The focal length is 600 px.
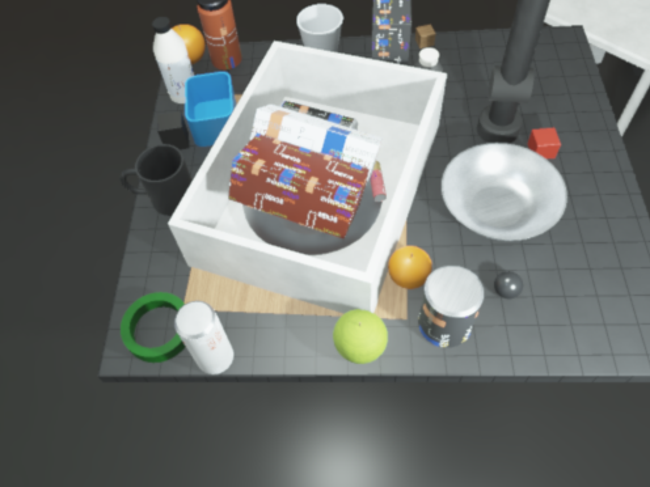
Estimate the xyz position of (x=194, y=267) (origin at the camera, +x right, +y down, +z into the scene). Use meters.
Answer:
(-0.206, 0.038, 0.943)

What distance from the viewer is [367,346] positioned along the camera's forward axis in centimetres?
79.8

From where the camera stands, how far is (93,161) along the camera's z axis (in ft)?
7.03

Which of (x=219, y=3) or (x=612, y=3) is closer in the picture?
(x=219, y=3)

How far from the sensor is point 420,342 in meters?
0.86

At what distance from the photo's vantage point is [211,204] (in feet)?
3.08

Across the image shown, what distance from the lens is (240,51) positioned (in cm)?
117.3

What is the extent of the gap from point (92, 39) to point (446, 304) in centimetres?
228.0

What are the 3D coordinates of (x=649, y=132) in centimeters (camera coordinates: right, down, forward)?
(109.1, -37.3, 208.3)

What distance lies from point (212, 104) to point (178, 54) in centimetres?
11.5

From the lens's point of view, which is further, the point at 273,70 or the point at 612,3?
the point at 612,3

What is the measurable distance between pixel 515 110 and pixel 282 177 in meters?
0.43

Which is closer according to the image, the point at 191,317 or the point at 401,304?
the point at 191,317

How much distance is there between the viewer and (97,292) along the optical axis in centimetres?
185.3

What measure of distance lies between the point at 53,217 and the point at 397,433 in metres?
1.33

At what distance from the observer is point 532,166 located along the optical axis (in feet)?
3.20

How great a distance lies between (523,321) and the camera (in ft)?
2.86
